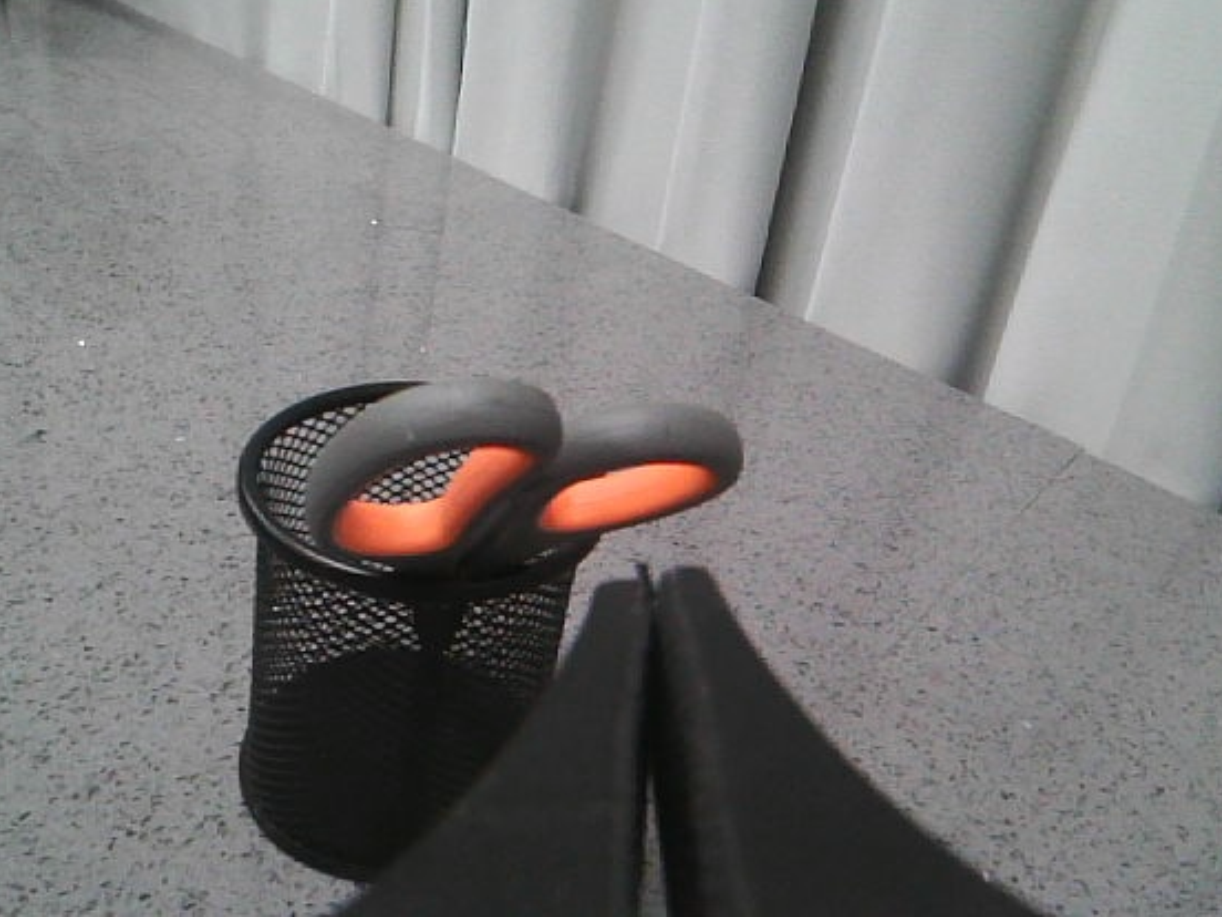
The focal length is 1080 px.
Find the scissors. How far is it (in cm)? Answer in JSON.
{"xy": [463, 479], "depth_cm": 20.2}
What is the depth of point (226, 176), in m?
0.687
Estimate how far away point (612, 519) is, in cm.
21.8
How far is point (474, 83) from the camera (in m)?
0.770
